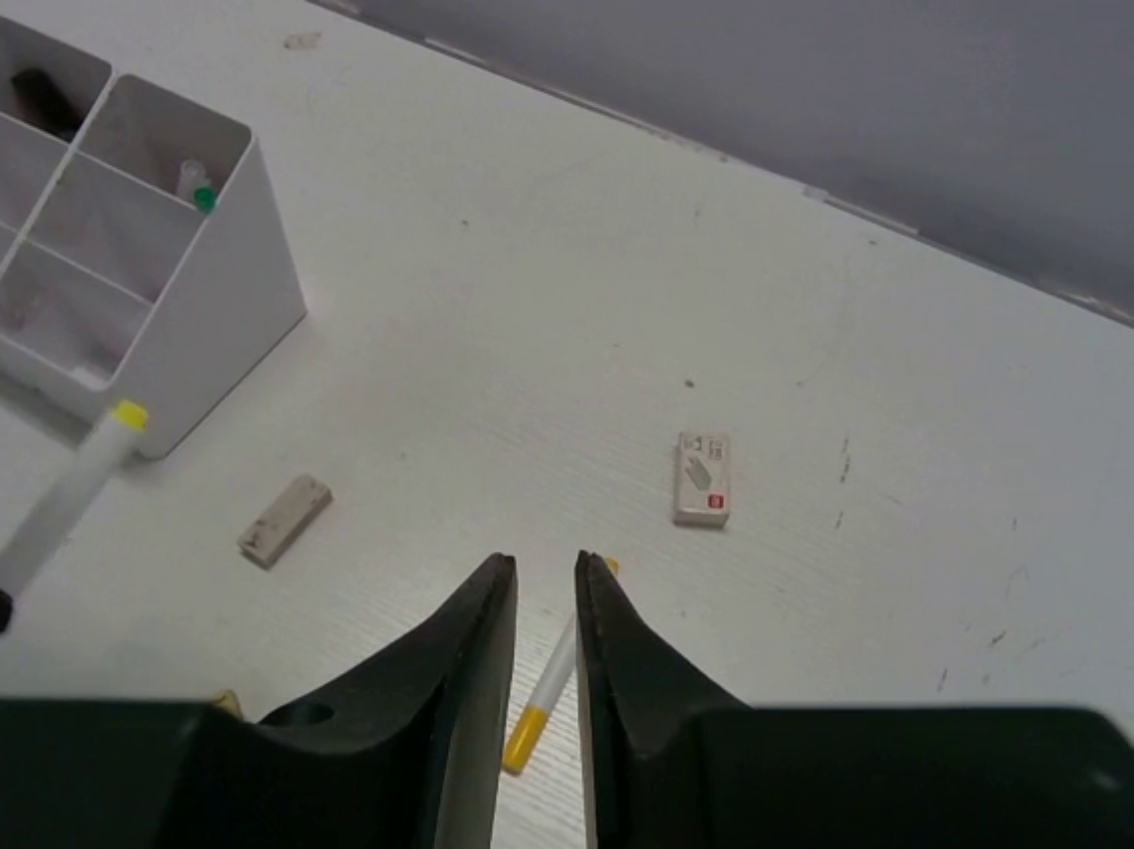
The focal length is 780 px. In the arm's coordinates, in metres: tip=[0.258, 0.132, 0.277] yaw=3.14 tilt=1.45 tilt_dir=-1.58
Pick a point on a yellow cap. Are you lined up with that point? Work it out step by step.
Yellow cap: pixel (527, 740)
Where the gripper would land if lowered vertically: (535, 812)
Error right in the image ≈ -0.006 m
Error up in the image ≈ 0.033 m
Image right, in the arm's axes = (cos(yaw), sin(yaw)) = (cos(3.14), sin(3.14)) = (-1.000, 0.002)
Image up, in the arm's axes = (-sin(yaw), cos(yaw)) = (-0.002, -1.000)
Move = error right × image right + error up × image up = -0.006 × (-1.000, 0.002) + 0.033 × (-0.002, -1.000) = (0.006, -0.033) m
Target = tip + move = (0.258, 0.132) + (0.006, -0.033) = (0.264, 0.099) m
Distance to move = √(0.006² + (-0.033)²) = 0.034 m
Lined up (within 0.02 m)? 0.034 ≥ 0.02, so no
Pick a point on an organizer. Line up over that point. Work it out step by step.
Organizer: pixel (160, 345)
Where the gripper would land if lowered vertically: (535, 812)
Error right in the image ≈ -0.208 m
Error up in the image ≈ 0.215 m
Image right, in the arm's axes = (cos(yaw), sin(yaw)) = (cos(3.14), sin(3.14)) = (-1.000, 0.002)
Image up, in the arm's axes = (-sin(yaw), cos(yaw)) = (-0.002, -1.000)
Move = error right × image right + error up × image up = -0.208 × (-1.000, 0.002) + 0.215 × (-0.002, -1.000) = (0.208, -0.215) m
Target = tip + move = (0.258, 0.132) + (0.208, -0.215) = (0.466, -0.083) m
Distance to move = √(0.208² + (-0.215)²) = 0.299 m
Lined up to begin with (within 0.02 m)? 0.299 ≥ 0.02, so no
